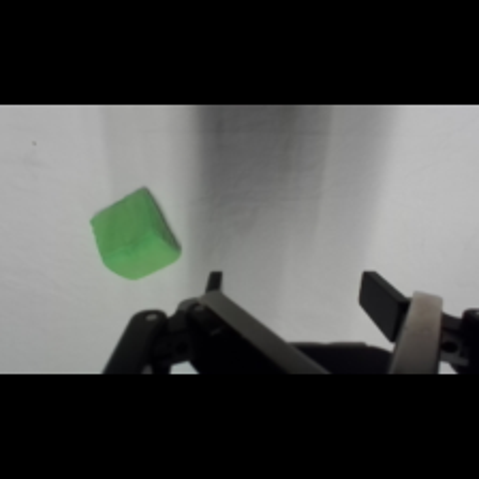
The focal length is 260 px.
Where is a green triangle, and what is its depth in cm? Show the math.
Pixel: (133, 234)
Opposite edges: (115, 204), (151, 272)
Size in the image = √((151 - 115)² + (272 - 204)²) = 77 px
Physical size ≈ 9.3 cm
Distance from the camera = focal length × physical size / size in the image = 260 × 9.3 / 77 = 31.4 cm
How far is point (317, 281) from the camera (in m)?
0.387
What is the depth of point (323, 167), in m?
0.333
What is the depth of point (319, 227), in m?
0.359
